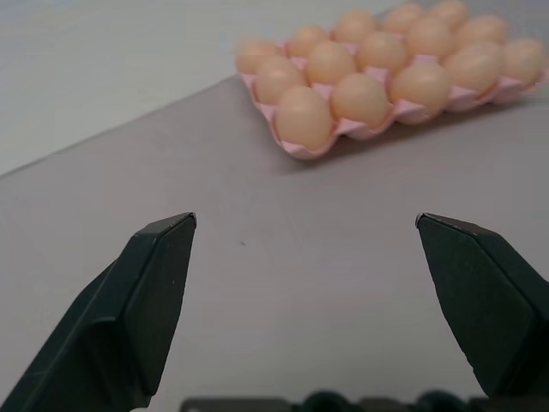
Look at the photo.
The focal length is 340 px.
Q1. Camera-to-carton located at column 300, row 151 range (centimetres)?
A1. around 23 cm

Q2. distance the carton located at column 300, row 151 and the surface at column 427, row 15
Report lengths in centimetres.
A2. around 20 cm

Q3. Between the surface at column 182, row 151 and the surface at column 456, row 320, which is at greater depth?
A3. the surface at column 182, row 151

